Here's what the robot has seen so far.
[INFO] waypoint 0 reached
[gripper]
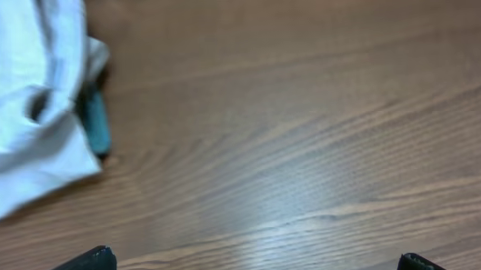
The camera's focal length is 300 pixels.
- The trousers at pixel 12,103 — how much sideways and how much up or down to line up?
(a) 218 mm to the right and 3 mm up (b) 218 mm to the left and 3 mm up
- (b) 218 mm to the left and 3 mm up
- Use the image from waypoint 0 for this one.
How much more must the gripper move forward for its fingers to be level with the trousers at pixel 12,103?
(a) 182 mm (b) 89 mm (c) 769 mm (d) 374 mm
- (a) 182 mm
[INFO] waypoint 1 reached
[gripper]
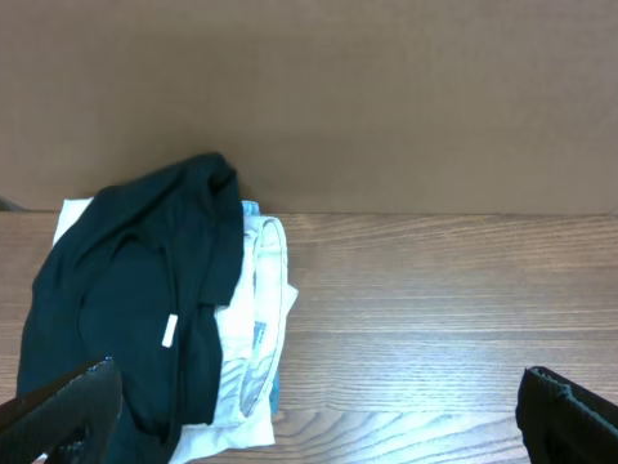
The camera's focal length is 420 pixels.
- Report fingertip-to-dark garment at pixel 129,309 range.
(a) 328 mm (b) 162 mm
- (a) 328 mm
